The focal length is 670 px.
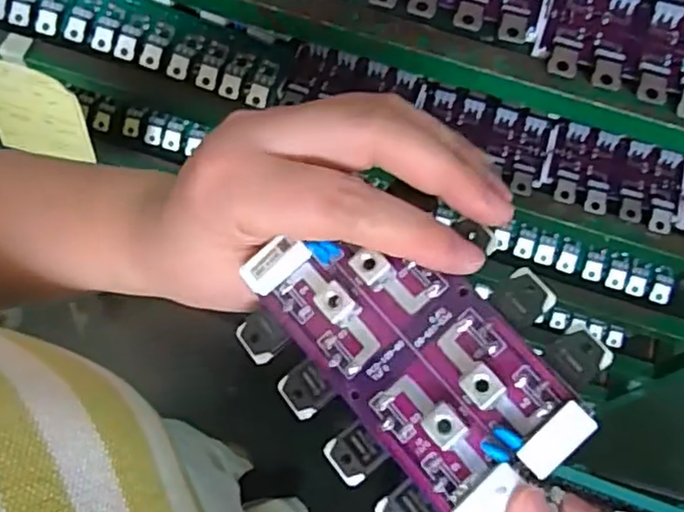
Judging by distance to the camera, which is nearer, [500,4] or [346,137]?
[346,137]

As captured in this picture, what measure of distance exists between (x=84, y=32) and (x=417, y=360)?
1.512 feet

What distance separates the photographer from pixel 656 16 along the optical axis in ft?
1.255

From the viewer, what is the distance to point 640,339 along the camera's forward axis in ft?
2.476

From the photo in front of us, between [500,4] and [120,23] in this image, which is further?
[120,23]

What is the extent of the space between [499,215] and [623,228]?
12.90 inches

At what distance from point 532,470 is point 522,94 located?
251 millimetres

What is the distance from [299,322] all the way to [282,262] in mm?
20

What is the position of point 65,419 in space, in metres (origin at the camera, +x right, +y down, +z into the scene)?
(-0.093, 0.055, 0.229)

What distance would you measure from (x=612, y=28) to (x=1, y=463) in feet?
1.218

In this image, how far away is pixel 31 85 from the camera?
55.9 cm

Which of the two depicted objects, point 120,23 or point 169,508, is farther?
point 120,23

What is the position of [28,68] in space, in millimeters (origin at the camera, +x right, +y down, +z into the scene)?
(-250, -150, 542)

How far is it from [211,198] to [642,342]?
0.680 meters

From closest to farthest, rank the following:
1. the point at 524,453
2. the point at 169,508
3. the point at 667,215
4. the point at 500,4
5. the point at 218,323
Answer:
the point at 524,453 < the point at 169,508 < the point at 500,4 < the point at 667,215 < the point at 218,323

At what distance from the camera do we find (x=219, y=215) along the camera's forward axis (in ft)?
0.683

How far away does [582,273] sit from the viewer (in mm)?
634

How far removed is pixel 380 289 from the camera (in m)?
0.217

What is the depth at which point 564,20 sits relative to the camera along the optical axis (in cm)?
38.1

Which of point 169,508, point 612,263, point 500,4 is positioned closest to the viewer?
point 169,508

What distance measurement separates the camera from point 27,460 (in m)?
0.211

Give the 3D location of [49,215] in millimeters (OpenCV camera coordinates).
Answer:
(-119, -16, 277)

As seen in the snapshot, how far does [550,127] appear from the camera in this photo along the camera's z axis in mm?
524
